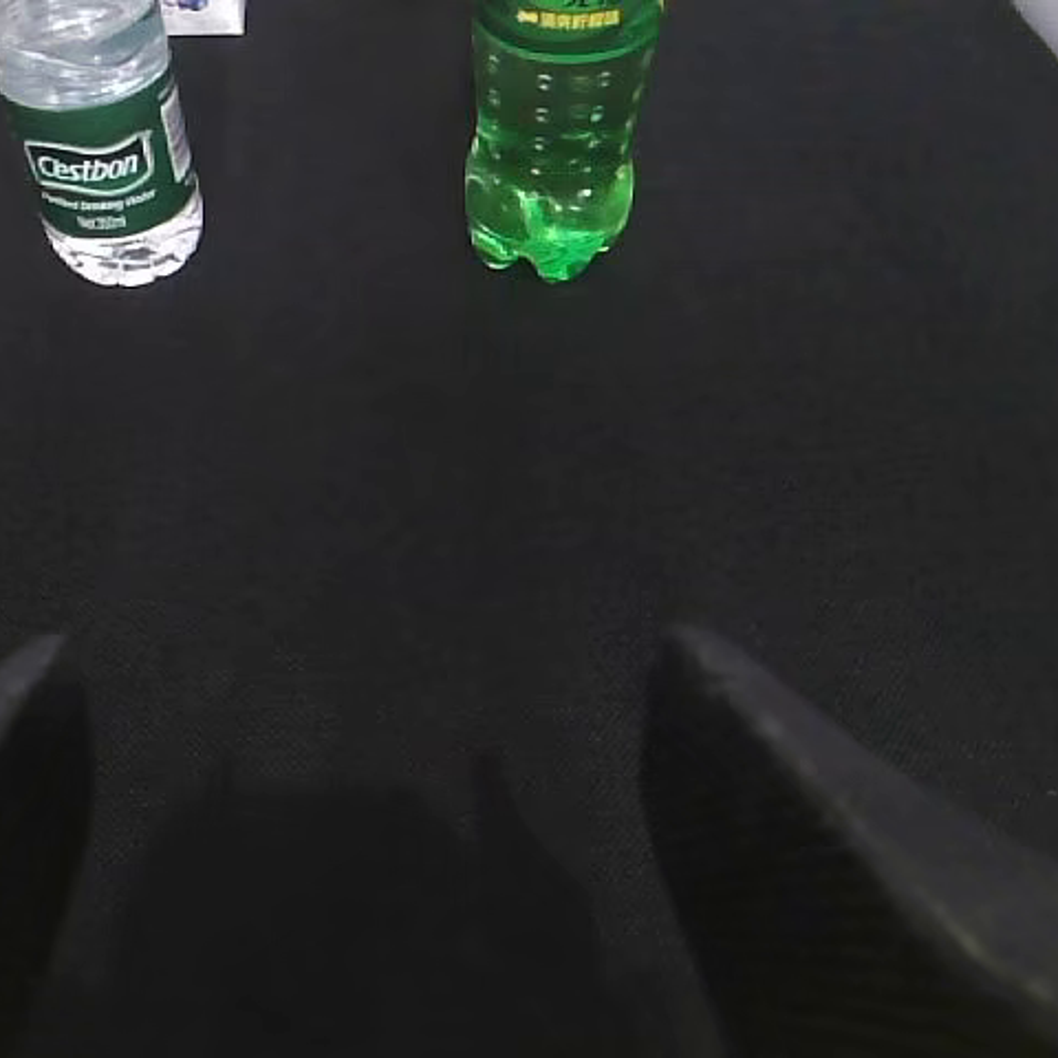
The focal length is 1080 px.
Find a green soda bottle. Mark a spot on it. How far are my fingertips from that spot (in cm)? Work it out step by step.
Where the fingertips would meet: at (371, 715), depth ≈ 12.1 cm
Green soda bottle: at (560, 65), depth ≈ 32.3 cm
Ahead = object depth − fingertip depth = 32.3 − 12.1 = 20.2 cm
Right of the fingertips ≈ 5.4 cm
Down from the fingertips ≈ -15.1 cm
Distance = √(ahead² + right² + down²) = √(20.2² + 5.4² + (-15.1)²) = 25.8 cm
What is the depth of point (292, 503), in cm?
33.6
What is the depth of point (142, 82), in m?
0.348
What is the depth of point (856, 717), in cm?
28.9
